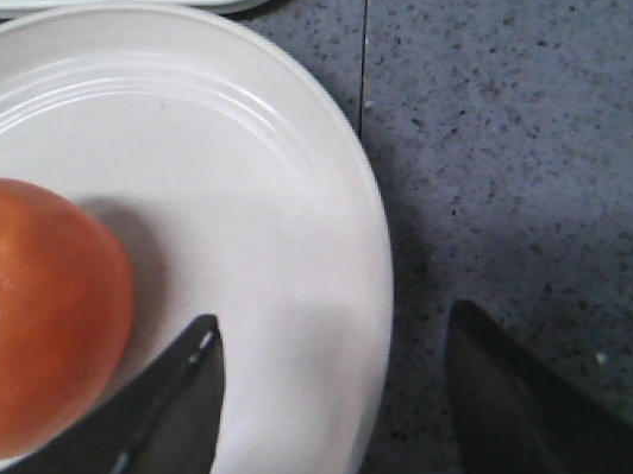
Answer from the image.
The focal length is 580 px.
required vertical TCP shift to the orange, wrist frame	Up 0.8 centimeters.
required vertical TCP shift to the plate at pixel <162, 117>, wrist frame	Up 2.6 centimeters.
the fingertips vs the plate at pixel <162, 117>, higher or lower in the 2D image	Lower.
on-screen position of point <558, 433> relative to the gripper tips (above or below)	Below.
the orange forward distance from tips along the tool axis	1.8 centimeters.
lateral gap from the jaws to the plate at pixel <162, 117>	Left 5.8 centimeters.
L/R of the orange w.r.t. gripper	Left.
